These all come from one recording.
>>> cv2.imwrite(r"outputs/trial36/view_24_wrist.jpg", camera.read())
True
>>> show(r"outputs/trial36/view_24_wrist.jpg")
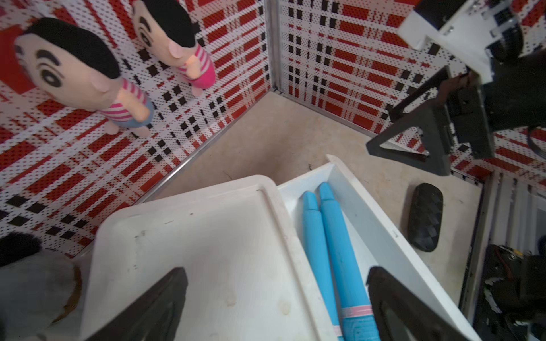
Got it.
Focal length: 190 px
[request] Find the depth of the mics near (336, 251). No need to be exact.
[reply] 26 centimetres.
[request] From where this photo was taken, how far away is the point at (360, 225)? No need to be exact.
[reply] 29 centimetres.
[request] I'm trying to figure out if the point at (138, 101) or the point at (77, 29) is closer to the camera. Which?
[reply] The point at (77, 29).
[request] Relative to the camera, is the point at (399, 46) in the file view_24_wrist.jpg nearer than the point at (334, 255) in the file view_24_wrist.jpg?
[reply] No.
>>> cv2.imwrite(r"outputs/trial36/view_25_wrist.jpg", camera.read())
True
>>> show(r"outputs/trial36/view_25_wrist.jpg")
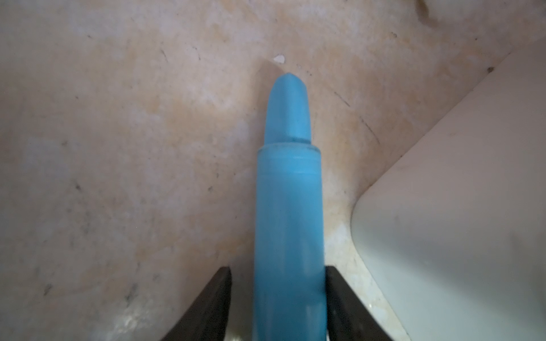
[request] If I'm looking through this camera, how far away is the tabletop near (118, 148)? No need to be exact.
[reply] 9 centimetres.
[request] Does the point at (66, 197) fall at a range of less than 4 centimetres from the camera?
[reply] No.
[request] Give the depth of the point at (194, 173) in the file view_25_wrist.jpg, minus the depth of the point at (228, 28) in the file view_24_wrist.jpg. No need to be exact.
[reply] -44 centimetres.
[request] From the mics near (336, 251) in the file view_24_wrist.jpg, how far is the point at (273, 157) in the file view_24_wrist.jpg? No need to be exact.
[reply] 37 centimetres.
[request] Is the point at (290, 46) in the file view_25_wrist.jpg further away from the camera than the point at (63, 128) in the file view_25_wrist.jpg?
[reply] Yes.
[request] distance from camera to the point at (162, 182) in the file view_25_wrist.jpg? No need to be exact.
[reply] 9 centimetres.
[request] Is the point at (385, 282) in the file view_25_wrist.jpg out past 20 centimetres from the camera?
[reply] No.
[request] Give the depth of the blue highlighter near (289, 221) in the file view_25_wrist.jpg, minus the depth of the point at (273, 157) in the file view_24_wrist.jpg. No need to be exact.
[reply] -51 centimetres.
